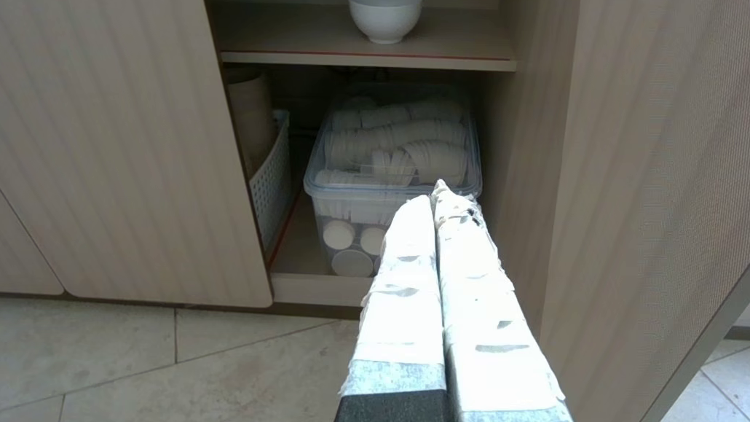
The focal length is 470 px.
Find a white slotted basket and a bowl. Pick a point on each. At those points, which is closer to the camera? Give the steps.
White slotted basket: at (271, 189), depth ~ 96.4 cm
Bowl: at (388, 17), depth ~ 70.0 cm
Depths: 70.0 < 96.4
Closer to the camera: bowl
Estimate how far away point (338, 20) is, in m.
0.84
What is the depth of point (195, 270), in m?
0.86
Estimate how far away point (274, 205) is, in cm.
99.0
